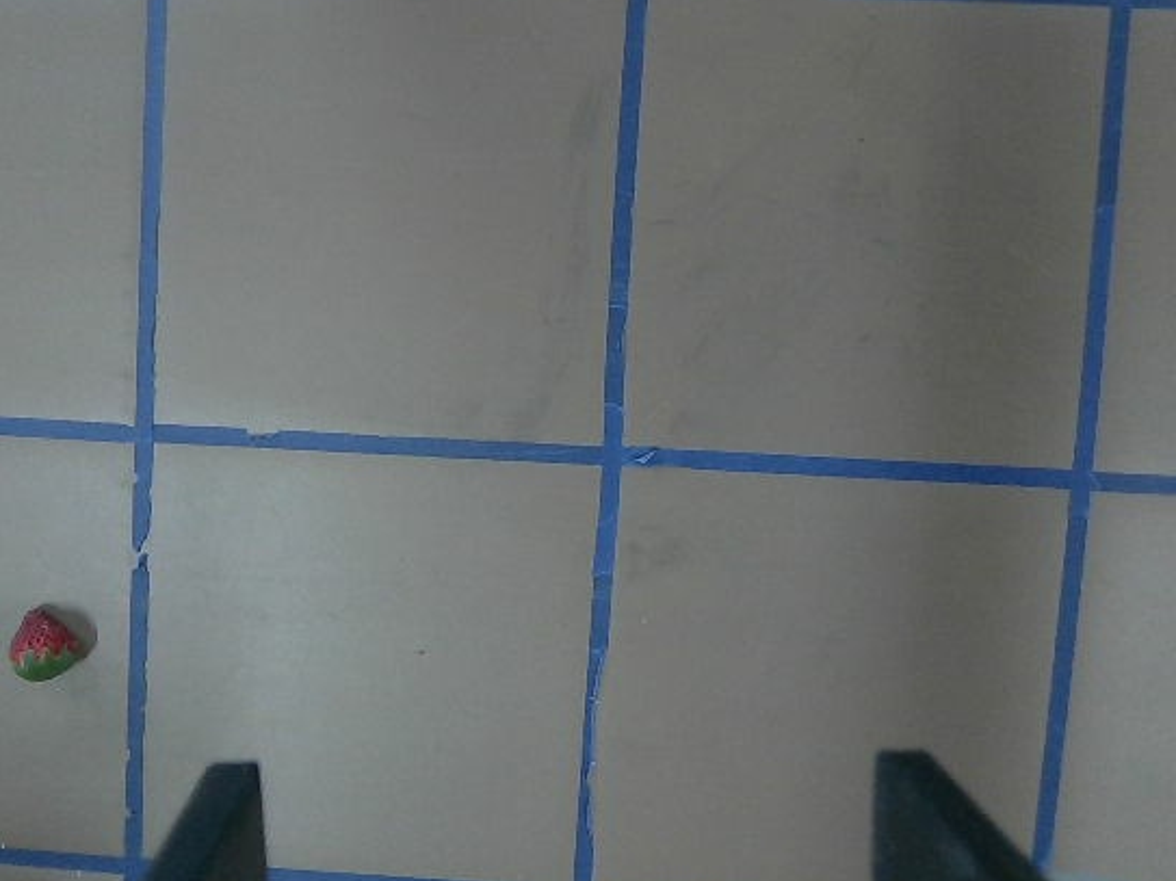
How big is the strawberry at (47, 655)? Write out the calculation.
True size ≈ 3.1 cm
Edge pixels: (20, 629), (63, 671)
Apparent size = √((63 - 20)² + (671 - 629)²) = 60 px
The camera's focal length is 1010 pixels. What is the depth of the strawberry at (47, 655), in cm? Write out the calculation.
Distance from the camera = focal length × true size / apparent size = 1010 × 3.1 / 60 = 52.2 cm
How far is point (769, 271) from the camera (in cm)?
50.8
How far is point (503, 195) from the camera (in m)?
0.511
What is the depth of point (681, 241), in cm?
50.9
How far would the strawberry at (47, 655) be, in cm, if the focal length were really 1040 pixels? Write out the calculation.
Distance from the camera = focal length × true size / apparent size = 1040 × 3.1 / 60 = 53.7 cm
